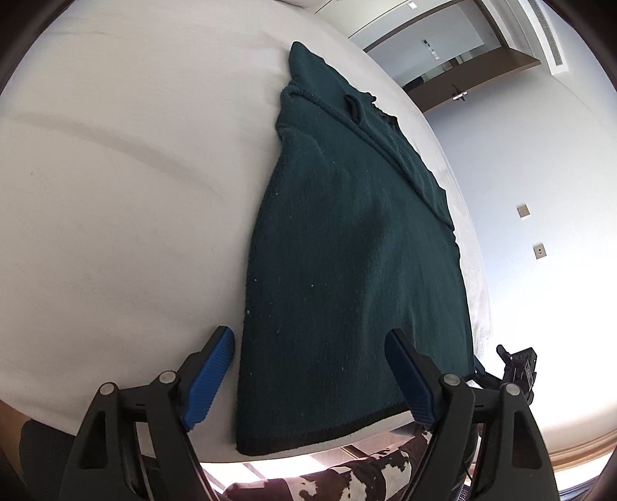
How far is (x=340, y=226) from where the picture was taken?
0.570ft

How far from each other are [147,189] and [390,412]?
0.210 meters

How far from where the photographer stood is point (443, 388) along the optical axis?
2.53 inches

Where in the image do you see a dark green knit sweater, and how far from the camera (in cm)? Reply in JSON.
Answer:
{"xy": [347, 246], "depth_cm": 17.0}

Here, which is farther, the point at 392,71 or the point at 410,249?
the point at 392,71

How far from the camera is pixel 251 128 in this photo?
0.148 metres

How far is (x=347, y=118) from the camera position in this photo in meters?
0.237

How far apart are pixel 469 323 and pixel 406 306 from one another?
250 mm

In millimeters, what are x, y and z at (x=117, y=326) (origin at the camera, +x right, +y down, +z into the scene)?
(-74, 24, 68)

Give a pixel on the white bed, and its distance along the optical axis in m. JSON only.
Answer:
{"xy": [115, 192], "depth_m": 0.078}

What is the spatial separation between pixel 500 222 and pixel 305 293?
1.645 metres

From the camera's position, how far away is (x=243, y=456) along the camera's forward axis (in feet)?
0.272

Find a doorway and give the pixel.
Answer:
[435, 58]

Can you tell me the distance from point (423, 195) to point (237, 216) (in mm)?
335

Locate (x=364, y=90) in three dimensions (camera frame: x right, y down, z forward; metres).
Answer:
(0.134, -0.401, 0.422)

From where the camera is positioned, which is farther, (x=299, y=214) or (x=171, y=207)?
(x=299, y=214)

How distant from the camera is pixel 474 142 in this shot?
1.349 metres

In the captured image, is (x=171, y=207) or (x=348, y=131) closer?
(x=171, y=207)

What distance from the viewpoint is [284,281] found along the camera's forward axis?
12.3 cm

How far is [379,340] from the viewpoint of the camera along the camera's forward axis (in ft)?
0.530
